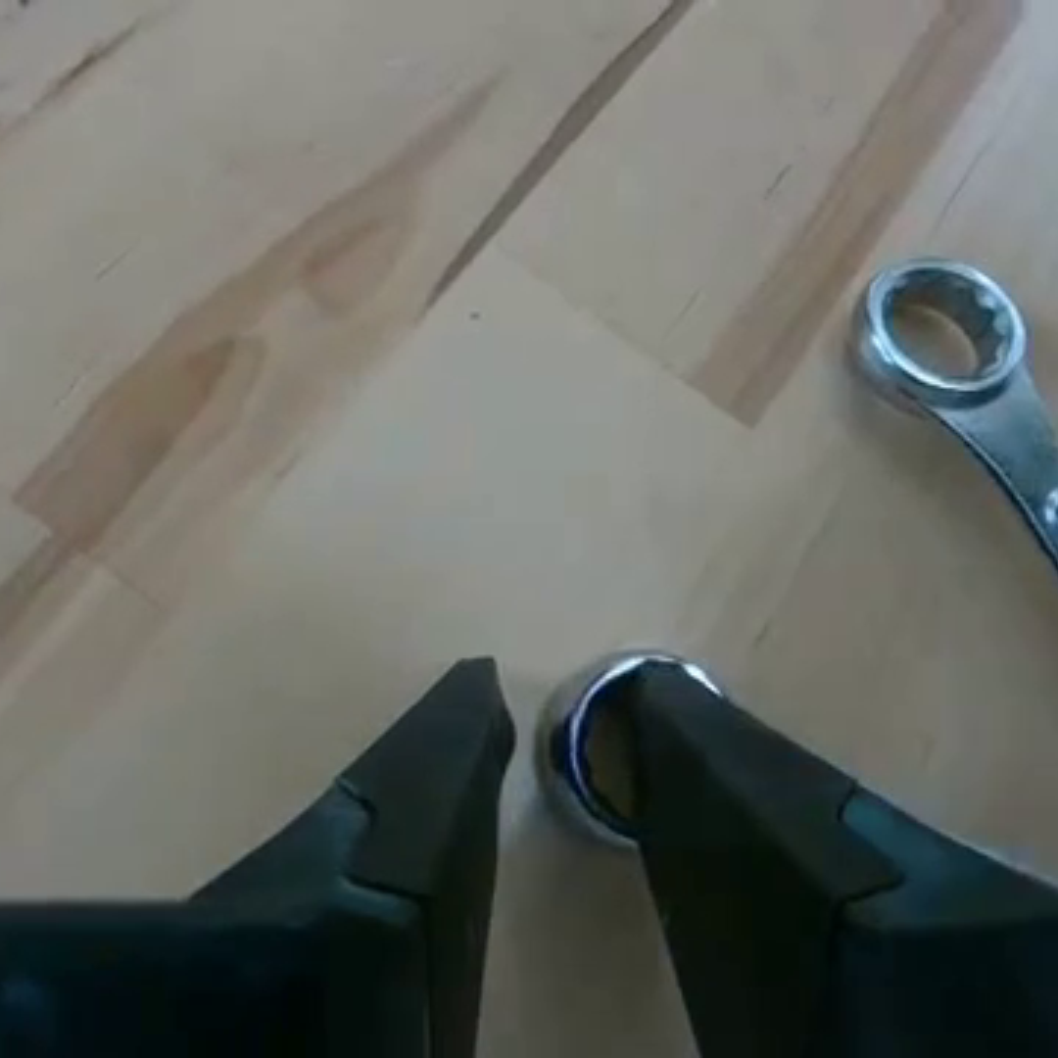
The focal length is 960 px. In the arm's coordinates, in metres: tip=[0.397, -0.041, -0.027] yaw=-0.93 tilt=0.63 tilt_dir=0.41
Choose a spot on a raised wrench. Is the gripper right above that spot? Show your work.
Raised wrench: at (624, 730)
Where the gripper would land: (553, 708)
Gap right in the picture ~ 0.005 m
Gap up in the picture ~ -0.004 m
Picture right, in the arm's axes = (cos(yaw), sin(yaw)) = (cos(-0.93), sin(-0.93)) = (0.598, -0.802)
Picture up, in the arm's axes = (-sin(yaw), cos(yaw)) = (0.802, 0.598)
Move = gap right * picture right + gap up * picture up = 0.005 * (0.598, -0.802) + (-0.004) * (0.802, 0.598) = (0.000, -0.006) m
Goal = tip + move = (0.397, -0.041) + (0.000, -0.006) = (0.397, -0.047) m
Distance to move = sqrt(0.000**2 + (-0.006)**2) = 0.006 m
Lined up (within 0.02 m)? 0.006 < 0.02, so yes
